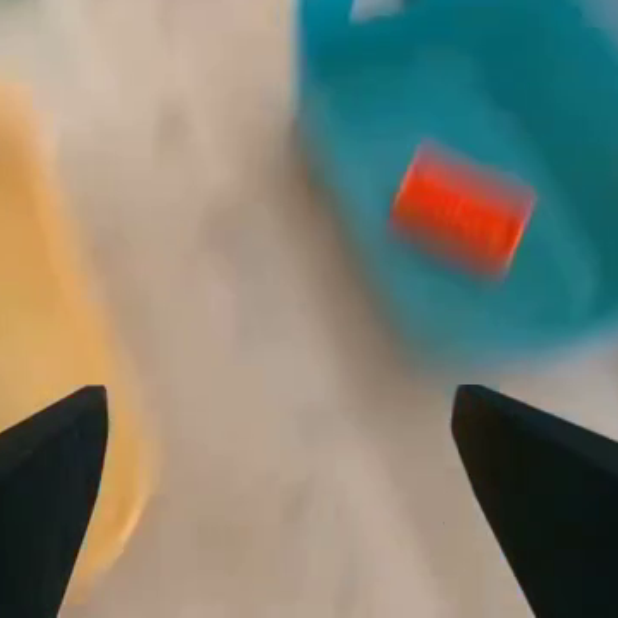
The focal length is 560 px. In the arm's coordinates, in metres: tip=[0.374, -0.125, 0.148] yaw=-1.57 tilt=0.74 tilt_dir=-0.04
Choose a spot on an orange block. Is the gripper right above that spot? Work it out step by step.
Orange block: at (462, 208)
Where the gripper would land: (237, 475)
Error right in the image ≈ 0.112 m
Error up in the image ≈ 0.128 m
Image right, in the arm's axes = (cos(yaw), sin(yaw)) = (cos(-1.57), sin(-1.57)) = (0.001, -1.000)
Image up, in the arm's axes = (-sin(yaw), cos(yaw)) = (1.000, 0.001)
Move = error right × image right + error up × image up = 0.112 × (0.001, -1.000) + 0.128 × (1.000, 0.001) = (0.128, -0.112) m
Goal = tip + move = (0.374, -0.125) + (0.128, -0.112) = (0.502, -0.237) m
Length of the move = √(0.128² + (-0.112)²) = 0.170 m
Lined up (within 0.02 m)? 0.170 ≥ 0.02, so no
